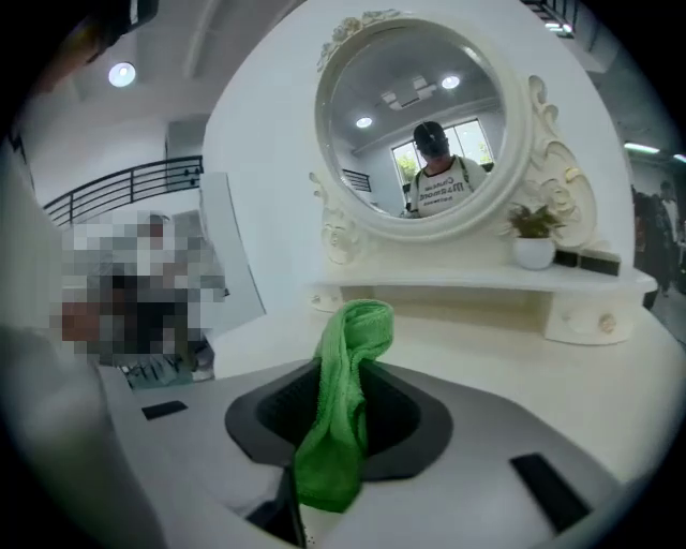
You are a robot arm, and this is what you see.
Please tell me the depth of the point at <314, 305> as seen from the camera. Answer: Approximately 0.442 m
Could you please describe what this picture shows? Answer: A wide-angle view shows a gripper holding a green cloth in front of a white dressing table with an ornate round mirror, which reflects a person in a dark cap.
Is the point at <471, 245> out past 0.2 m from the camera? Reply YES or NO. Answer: YES
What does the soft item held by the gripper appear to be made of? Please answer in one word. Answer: Fabric
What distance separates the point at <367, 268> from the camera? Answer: Approximately 0.421 m
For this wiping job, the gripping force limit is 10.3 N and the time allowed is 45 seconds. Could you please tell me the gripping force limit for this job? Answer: The gripping force limit is 10.3 N.
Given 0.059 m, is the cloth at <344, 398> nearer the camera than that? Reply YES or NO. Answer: NO
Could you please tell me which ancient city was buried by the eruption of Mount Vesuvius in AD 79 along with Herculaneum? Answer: Pompeii was buried along with Herculaneum in that eruption.
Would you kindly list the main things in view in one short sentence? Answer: There is a green cloth, a gripper, a white dressing table, an ornate mirror, a small potted plant and a black railing.
